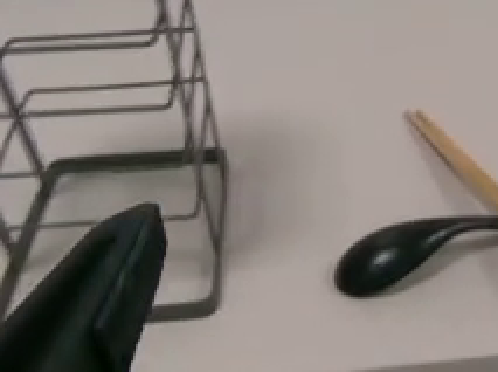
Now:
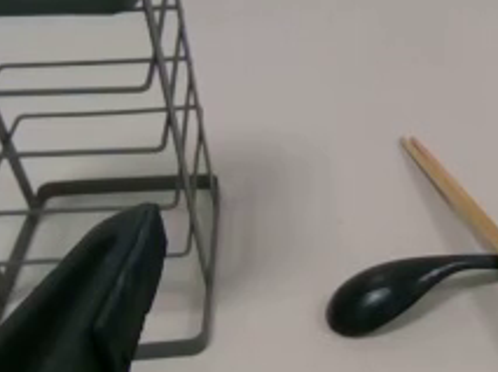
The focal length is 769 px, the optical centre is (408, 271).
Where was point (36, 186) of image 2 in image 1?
[47, 162]
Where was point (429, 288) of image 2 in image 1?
[435, 250]
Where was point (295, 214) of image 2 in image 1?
[302, 183]
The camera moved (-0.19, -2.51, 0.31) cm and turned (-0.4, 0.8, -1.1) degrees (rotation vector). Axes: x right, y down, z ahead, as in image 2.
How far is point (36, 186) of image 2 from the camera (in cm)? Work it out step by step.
Same point in image 1: (47, 162)
Lens distortion: small
Without the rotation = (47, 162) rotated by (0.4, -0.8, 1.1) degrees = (36, 149)
Disparity in y = 149 - 186 = -37 px
Pixels from centre = 149 - 271 = -122 px
Depth = (focal length × move down - pixels from centre × move ahead) / disparity = (769 × (-2.51) - (-122) × 0.31) / (-37) = (-1930.19 - (-37.82)) / (-37) = -1892.37 / (-37) = 51.1 cm
